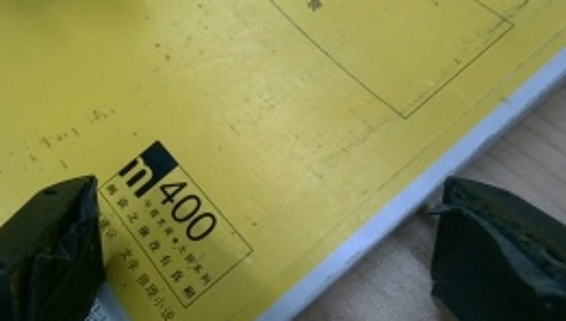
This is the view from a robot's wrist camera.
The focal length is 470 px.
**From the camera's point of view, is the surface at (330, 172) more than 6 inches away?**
No.

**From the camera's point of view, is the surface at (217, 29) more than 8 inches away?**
No.

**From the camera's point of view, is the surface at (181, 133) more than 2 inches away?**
Yes.

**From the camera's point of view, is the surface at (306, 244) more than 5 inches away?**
No.

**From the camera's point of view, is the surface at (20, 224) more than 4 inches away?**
No.

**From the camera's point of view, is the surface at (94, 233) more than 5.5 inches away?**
No.

